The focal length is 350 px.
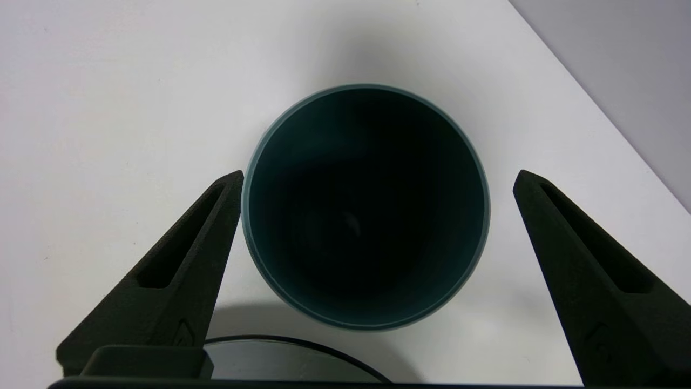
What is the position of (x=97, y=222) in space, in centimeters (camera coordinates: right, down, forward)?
(-13.3, 1.3, 18.5)

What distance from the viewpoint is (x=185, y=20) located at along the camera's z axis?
0.718ft

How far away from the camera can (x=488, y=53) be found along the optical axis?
10.26 inches

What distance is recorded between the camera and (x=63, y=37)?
0.665ft

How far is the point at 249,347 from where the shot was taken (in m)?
0.174

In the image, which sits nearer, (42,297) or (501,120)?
(42,297)

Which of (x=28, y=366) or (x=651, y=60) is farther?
(x=651, y=60)

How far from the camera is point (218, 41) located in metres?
0.220

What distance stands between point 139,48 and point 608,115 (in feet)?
1.047

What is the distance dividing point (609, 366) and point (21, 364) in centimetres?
23.5

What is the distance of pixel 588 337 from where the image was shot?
0.084 meters

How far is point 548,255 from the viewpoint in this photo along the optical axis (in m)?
0.102

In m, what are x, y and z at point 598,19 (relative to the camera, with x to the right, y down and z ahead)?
(0.161, -0.115, 0.224)

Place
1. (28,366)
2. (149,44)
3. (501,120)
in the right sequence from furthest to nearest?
(501,120) → (149,44) → (28,366)

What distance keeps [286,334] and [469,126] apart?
0.586 ft

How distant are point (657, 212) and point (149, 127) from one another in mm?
347

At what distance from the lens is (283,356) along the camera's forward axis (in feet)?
0.584

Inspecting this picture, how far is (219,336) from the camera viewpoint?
0.180 metres

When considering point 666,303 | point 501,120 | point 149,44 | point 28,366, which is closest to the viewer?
point 666,303

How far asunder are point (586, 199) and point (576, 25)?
0.119 meters

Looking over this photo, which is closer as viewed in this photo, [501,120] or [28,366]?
[28,366]

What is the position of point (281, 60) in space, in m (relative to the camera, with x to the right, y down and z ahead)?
(-0.043, -0.089, 0.226)

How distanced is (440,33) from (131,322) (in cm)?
25.9
